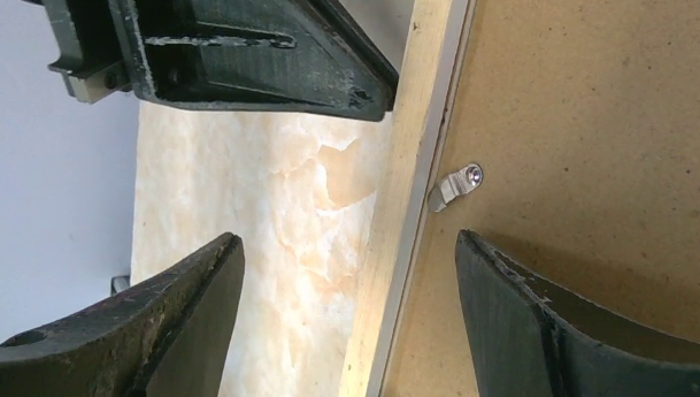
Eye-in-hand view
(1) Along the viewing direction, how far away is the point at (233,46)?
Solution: 157 mm, roughly.
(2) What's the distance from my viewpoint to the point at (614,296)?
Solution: The depth is 116 mm.
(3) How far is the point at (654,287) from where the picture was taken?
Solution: I'd say 109 mm.
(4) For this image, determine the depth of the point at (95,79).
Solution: That's 158 mm.
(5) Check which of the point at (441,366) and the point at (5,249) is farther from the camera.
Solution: The point at (5,249) sits farther back.
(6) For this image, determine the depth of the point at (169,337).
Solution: Roughly 94 mm.
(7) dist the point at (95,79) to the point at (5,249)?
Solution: About 439 mm.
